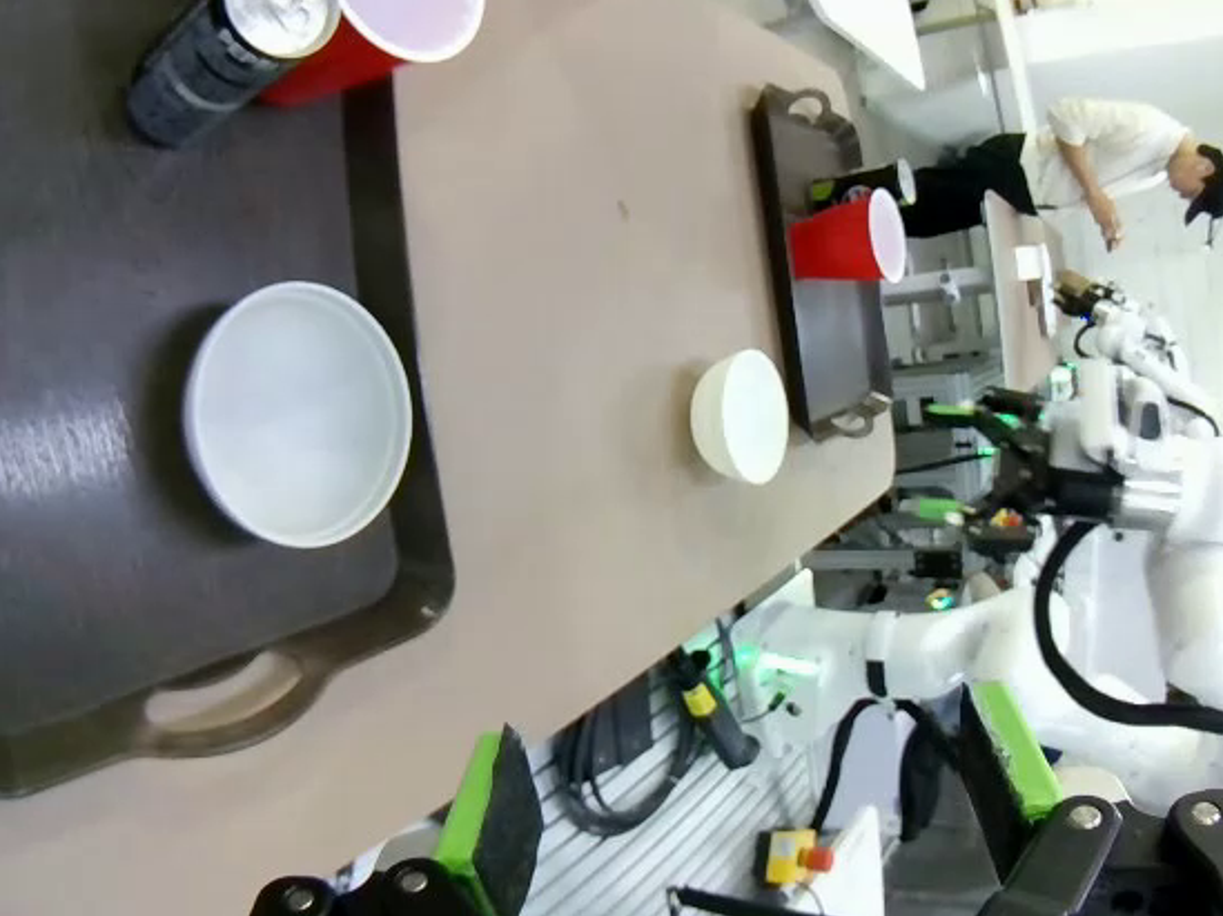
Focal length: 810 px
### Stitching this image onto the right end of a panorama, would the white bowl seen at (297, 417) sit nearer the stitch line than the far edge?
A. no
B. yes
B. yes

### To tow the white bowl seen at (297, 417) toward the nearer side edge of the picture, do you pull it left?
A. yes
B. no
A. yes

